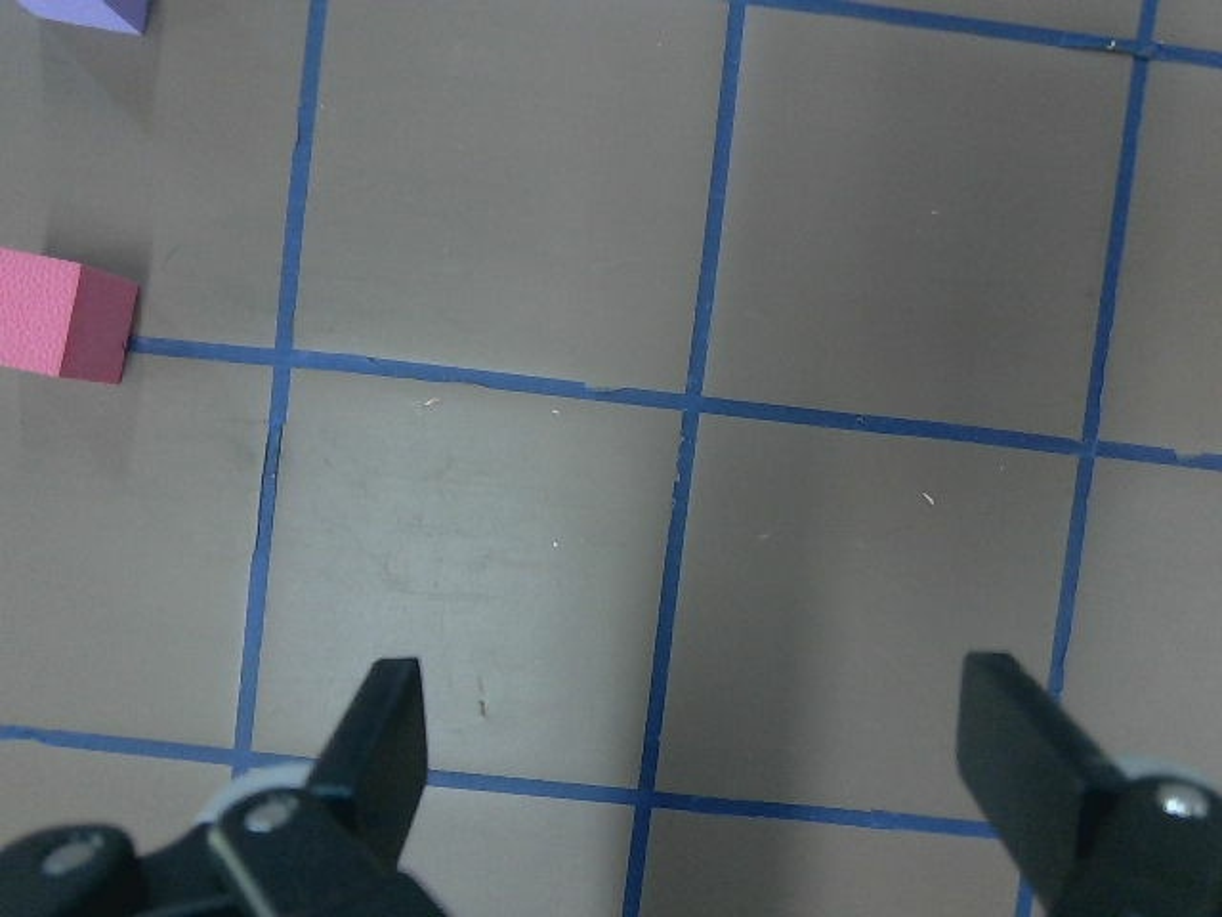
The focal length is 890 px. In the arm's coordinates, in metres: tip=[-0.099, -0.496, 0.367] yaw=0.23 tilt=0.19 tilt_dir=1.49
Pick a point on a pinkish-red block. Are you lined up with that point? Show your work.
Pinkish-red block: pixel (67, 314)
Where the gripper would land: (624, 509)
Error right in the image ≈ -0.285 m
Error up in the image ≈ 0.110 m
Image right, in the arm's axes = (cos(yaw), sin(yaw)) = (cos(0.23), sin(0.23)) = (0.974, 0.228)
Image up, in the arm's axes = (-sin(yaw), cos(yaw)) = (-0.228, 0.974)
Move = error right × image right + error up × image up = -0.285 × (0.974, 0.228) + 0.110 × (-0.228, 0.974) = (-0.303, 0.042) m
Target = tip + move = (-0.099, -0.496) + (-0.303, 0.042) = (-0.402, -0.454) m
Length of the move = √((-0.303)² + 0.042²) = 0.306 m
Lined up (within 0.02 m)? 0.306 ≥ 0.02, so no
